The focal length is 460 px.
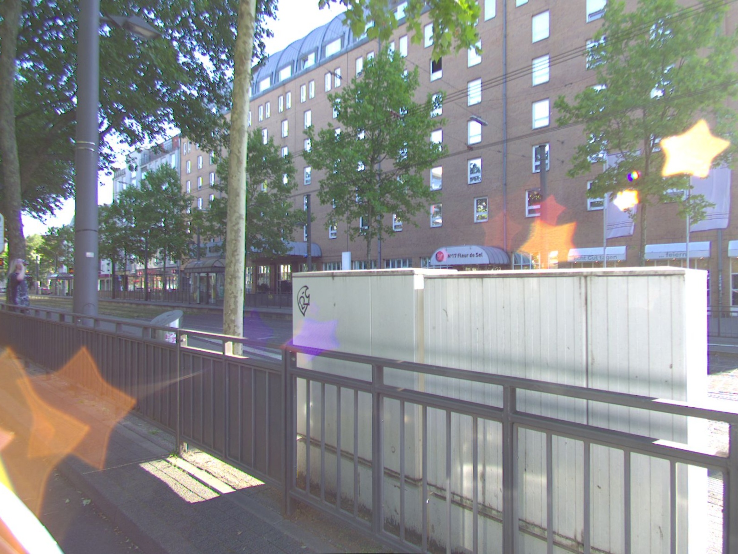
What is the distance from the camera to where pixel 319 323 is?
777 inches

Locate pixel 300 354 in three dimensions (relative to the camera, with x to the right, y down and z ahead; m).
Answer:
(-1.64, 1.81, 11.05)

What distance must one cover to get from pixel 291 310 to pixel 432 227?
32832 millimetres

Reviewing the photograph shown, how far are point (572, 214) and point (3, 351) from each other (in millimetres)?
27439

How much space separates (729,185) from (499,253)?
1292 cm

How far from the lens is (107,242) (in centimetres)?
4593

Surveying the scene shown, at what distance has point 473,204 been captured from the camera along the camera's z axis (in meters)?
32.7

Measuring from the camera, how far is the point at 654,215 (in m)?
24.8

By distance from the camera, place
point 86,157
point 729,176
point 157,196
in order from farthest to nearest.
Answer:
point 157,196 > point 729,176 > point 86,157

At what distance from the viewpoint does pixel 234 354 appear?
9.57 meters

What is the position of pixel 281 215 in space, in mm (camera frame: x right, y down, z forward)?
(-5608, -3830, 29640)

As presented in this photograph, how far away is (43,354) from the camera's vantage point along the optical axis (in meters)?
6.74

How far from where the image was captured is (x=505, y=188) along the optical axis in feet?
101

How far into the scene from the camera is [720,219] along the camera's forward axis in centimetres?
1901

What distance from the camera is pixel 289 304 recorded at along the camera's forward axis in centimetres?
301

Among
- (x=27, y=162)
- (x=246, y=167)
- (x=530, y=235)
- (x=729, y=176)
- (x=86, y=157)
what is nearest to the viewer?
(x=246, y=167)

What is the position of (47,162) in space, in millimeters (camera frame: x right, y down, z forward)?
(-13728, -4753, 19795)

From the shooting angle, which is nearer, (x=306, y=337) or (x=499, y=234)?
(x=306, y=337)

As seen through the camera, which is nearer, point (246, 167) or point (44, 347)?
point (246, 167)

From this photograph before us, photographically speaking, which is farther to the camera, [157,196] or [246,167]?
[157,196]

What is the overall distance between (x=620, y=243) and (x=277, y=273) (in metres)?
33.9

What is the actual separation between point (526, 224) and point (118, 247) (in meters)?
37.3

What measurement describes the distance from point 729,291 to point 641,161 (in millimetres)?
14532
